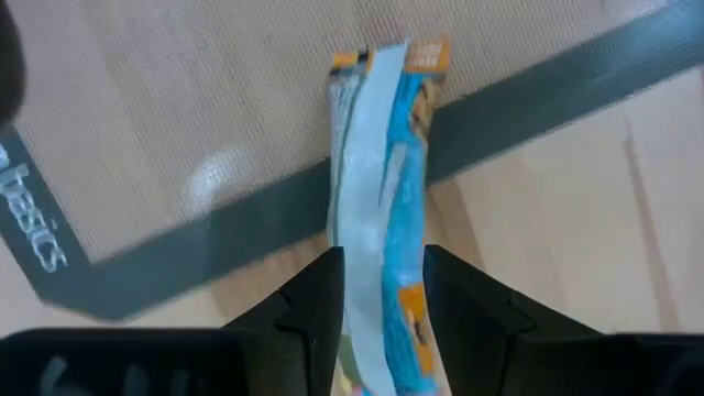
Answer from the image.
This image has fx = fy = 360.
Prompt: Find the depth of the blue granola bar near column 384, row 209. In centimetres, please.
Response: 12.1 centimetres.

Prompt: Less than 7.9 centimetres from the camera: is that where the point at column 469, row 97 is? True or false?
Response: False.

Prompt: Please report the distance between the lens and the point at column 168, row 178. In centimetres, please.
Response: 14.4 centimetres.

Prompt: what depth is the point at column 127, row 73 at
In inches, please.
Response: 5.4 inches.

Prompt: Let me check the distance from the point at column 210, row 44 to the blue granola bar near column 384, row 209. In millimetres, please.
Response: 94 millimetres.

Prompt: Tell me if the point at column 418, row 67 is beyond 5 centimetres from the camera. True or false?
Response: True.

